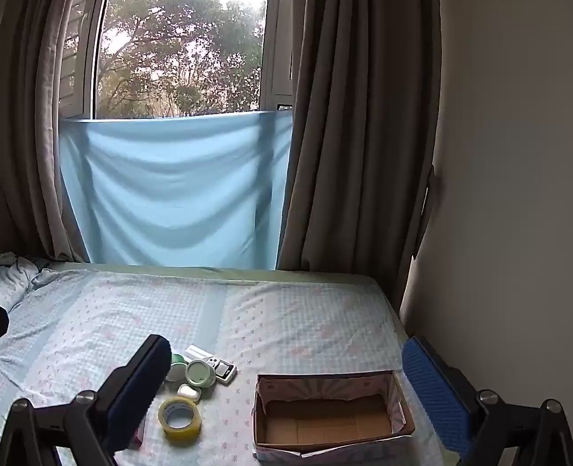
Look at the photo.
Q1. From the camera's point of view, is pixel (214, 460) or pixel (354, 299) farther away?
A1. Pixel (354, 299).

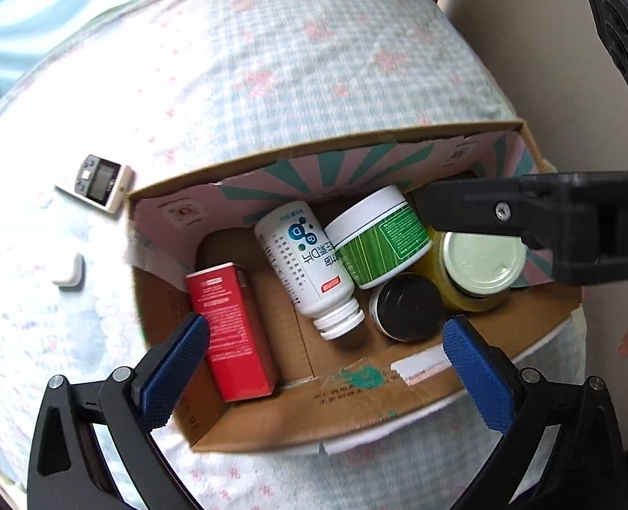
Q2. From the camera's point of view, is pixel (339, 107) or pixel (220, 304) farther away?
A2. Pixel (339, 107).

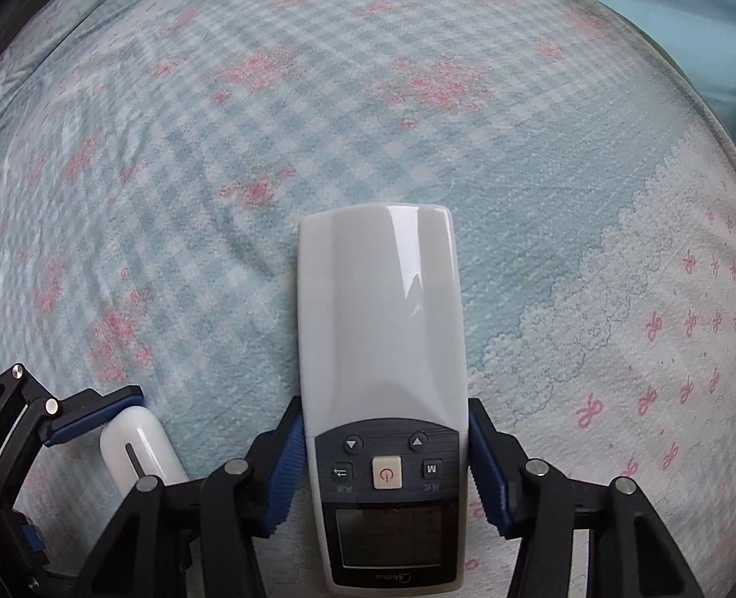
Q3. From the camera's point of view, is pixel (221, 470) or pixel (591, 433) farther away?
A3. Pixel (591, 433).

